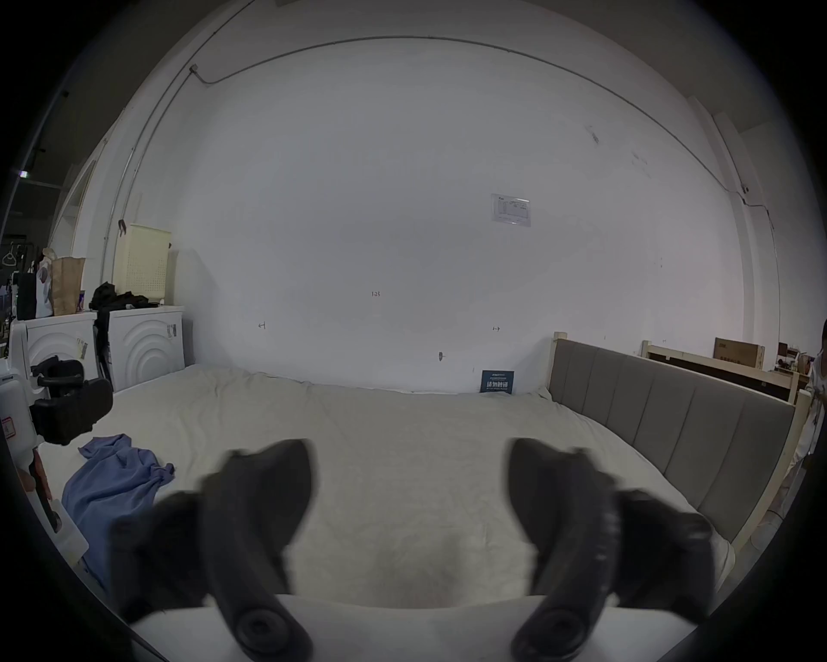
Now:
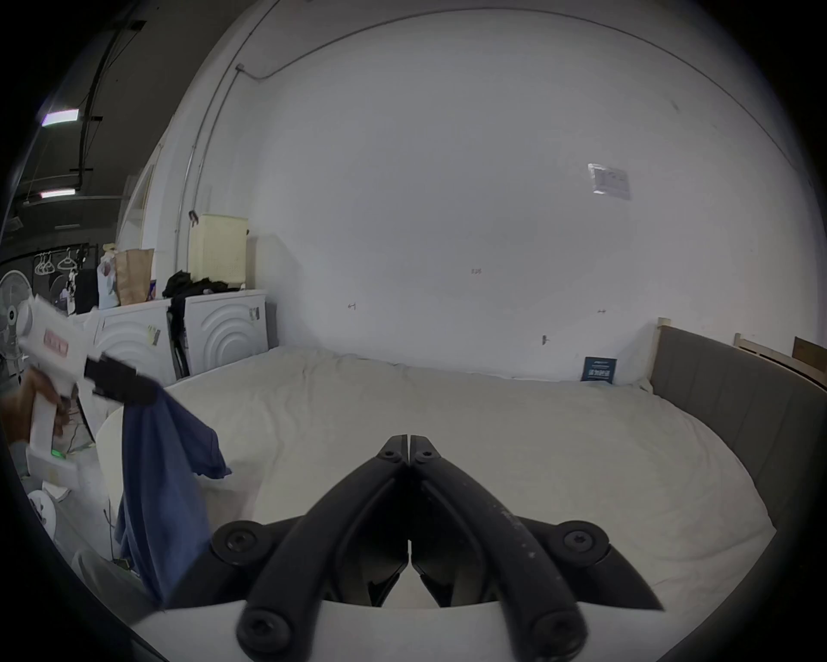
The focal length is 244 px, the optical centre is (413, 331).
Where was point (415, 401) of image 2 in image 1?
[315, 415]
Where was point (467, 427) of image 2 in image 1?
[359, 436]
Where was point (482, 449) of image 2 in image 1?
[370, 455]
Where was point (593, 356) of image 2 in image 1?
[490, 369]
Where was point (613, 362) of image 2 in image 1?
[510, 374]
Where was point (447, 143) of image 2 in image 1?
[361, 171]
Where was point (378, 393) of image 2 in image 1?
[282, 408]
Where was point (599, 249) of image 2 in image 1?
[495, 272]
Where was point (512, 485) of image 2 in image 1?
[394, 485]
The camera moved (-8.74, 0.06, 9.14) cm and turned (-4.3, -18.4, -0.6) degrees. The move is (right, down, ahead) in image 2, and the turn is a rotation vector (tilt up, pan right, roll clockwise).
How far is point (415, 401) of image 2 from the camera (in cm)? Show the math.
Same point in image 1: (315, 415)
Lens distortion: too large to triangulate
Estimated depth ≈ 78.2 cm
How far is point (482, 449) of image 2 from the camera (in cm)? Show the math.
Same point in image 1: (370, 455)
Lens distortion: too large to triangulate
Estimated depth ≈ 53.3 cm
